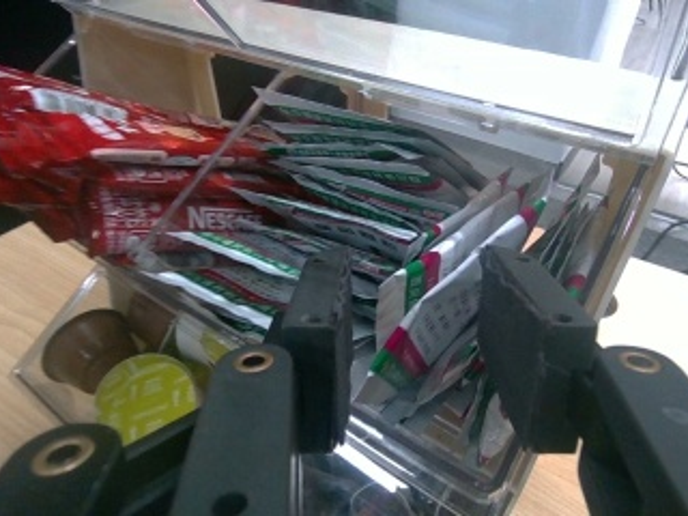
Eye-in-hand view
which one is more distant the white-green paper sachet @ (439,312) or pixel (667,205)
Reply in plain English.
I'd go with pixel (667,205).
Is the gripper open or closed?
It is open.
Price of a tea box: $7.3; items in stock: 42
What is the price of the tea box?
The tea box costs $7.3.
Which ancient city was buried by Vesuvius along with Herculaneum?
Pompeii was buried by the eruption of Vesuvius in 79 AD.
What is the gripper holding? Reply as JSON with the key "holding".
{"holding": null}
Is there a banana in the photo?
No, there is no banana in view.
